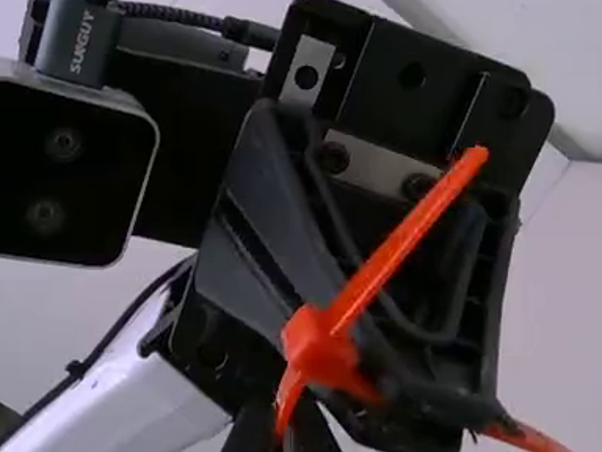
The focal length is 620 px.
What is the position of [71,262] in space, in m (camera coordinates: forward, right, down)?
(0.148, -0.056, 0.009)

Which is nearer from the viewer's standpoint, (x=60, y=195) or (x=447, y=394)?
(x=447, y=394)

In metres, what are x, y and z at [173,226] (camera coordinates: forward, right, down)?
(0.169, -0.035, 0.000)

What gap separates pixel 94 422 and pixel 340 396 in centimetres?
21.8

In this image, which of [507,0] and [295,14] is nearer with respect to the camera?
[295,14]

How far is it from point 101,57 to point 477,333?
0.340 ft

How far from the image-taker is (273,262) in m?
0.121

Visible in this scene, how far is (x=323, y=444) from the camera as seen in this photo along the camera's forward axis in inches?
2.99

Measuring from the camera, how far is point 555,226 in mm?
881

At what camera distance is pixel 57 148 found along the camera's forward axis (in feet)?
0.447

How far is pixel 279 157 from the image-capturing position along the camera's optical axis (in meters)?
0.123

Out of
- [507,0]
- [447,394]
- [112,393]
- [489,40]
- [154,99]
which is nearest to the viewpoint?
[447,394]

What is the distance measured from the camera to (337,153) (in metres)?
0.137

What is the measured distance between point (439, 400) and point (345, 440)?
94.3 centimetres

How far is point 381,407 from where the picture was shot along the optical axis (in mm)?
84

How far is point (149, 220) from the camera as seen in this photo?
0.167 m

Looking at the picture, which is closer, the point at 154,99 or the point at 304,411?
the point at 304,411

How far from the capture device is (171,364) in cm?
25.4

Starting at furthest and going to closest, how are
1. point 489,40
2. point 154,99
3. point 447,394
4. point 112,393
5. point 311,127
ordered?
point 489,40 → point 112,393 → point 154,99 → point 311,127 → point 447,394

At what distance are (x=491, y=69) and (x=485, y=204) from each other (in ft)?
0.113

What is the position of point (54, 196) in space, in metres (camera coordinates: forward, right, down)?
(0.140, -0.057, -0.007)

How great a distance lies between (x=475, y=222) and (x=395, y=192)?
0.019 metres

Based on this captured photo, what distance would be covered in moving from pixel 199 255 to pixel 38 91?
5.2 cm
